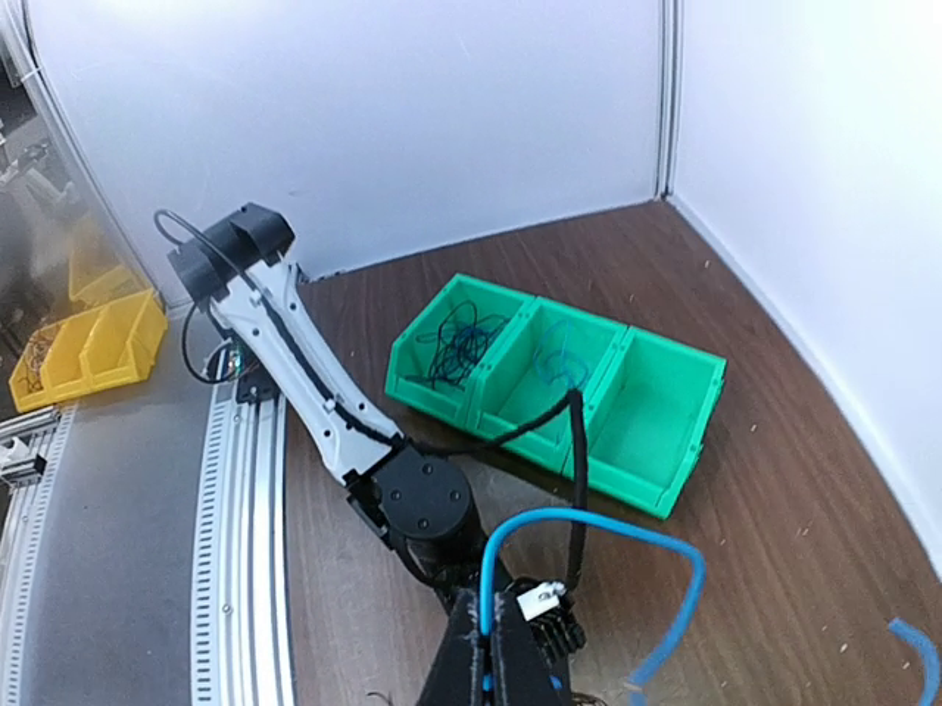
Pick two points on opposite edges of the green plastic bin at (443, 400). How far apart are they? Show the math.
Physical size ≈ 18.5 cm
Opposite edges: (418, 409), (485, 281)
Size in the image = sqrt((485 - 418)^2 + (409 - 281)^2) = 144 px
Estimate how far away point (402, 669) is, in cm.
41.1
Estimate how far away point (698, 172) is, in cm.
79.0
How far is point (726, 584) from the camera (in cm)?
42.0
